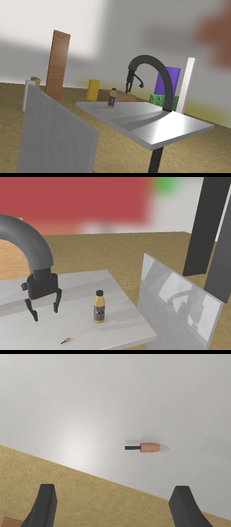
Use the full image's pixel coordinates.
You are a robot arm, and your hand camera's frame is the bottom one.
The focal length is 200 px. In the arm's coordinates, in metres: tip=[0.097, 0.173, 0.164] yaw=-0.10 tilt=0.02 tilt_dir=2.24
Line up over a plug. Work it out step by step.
Plug: pixel (145, 447)
Spot straight below the gripper: (108, 402)
Offset right in the image ≈ 0.042 m
Offset up in the image ≈ -0.050 m
Image right, in the arm's axes = (cos(yaw), sin(yaw)) = (cos(-0.10), sin(-0.10)) = (0.995, -0.100)
Image up, in the arm's axes = (-sin(yaw), cos(yaw)) = (0.100, 0.995)
Move = offset right × image right + offset up × image up = 0.042 × (0.995, -0.100) + (-0.050) × (0.100, 0.995) = (0.037, -0.054) m
Target = tip + move = (0.097, 0.173) + (0.037, -0.054) = (0.134, 0.119) m
Length of the move = √(0.037² + (-0.054)²) = 0.065 m
Lined up before moving (within 0.02 m)? 0.065 ≥ 0.02, so no
